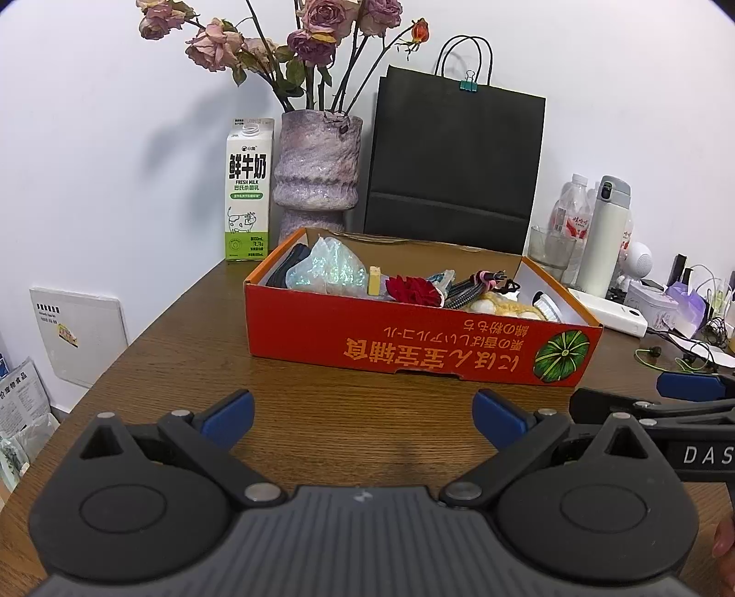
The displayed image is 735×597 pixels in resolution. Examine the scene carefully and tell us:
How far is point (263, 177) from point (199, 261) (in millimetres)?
262

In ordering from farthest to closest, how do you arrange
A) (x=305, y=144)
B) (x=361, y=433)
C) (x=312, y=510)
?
(x=305, y=144) > (x=361, y=433) > (x=312, y=510)

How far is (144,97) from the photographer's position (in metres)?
0.50

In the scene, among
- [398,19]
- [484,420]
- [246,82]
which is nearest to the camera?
[484,420]

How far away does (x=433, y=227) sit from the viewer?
1.644 ft

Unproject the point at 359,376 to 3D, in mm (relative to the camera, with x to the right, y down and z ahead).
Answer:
(-4, 59, 290)

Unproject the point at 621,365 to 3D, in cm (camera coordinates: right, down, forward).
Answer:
(32.7, 7.5, 34.4)

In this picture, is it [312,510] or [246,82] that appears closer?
[312,510]

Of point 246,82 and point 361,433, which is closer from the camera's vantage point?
point 361,433

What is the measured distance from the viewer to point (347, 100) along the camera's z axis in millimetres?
514

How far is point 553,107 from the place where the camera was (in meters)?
0.50

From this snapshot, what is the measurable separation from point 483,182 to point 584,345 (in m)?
0.30

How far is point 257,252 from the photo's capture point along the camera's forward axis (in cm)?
53.5

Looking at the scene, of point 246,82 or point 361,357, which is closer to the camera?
point 361,357

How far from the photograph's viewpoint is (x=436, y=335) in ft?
0.90

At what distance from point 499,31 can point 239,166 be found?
532mm

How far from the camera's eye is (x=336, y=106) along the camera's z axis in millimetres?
430

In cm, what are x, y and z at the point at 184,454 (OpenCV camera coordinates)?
(-4.4, 3.6, 7.0)

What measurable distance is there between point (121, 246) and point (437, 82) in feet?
2.36

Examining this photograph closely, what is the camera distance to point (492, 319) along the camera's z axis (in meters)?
0.26

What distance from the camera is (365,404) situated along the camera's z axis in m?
0.26

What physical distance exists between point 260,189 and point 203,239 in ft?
0.70

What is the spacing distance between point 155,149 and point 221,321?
0.47 meters
